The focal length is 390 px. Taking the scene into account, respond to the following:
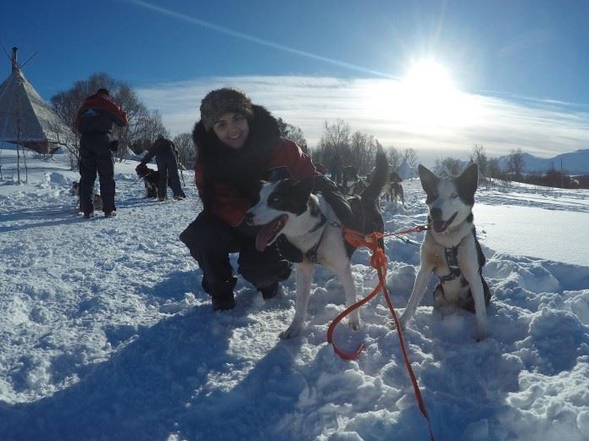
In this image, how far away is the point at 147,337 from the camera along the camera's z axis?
8.62 ft

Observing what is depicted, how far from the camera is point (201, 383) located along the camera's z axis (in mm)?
2160

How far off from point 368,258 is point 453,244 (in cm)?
208

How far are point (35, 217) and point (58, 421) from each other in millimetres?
6174

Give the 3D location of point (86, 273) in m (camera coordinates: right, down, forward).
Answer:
(-1.94, 0.50, 3.81)

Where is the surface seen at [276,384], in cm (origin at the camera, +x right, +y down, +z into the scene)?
(-9, 86, 211)

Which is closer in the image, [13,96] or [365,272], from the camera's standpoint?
[365,272]

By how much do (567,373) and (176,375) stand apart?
2160 millimetres

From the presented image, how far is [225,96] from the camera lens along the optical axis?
3.00 meters

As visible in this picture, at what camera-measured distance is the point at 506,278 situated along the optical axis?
3.66m

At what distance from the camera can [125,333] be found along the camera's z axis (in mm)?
2674

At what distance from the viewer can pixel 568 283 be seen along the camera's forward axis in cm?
354

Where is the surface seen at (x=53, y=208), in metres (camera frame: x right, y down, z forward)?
(-4.84, -0.25, 8.22)

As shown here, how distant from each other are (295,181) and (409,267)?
1.71m

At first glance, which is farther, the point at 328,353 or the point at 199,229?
the point at 199,229

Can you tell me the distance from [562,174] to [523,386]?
40.4 meters

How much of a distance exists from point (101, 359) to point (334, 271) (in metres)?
1.54

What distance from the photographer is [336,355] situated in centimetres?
235

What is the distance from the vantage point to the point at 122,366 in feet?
7.50

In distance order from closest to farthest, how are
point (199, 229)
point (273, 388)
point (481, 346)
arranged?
point (273, 388), point (481, 346), point (199, 229)

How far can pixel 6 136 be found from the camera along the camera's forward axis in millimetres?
23116

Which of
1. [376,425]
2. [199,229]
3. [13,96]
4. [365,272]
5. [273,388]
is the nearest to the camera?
[376,425]

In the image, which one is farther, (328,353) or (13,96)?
(13,96)
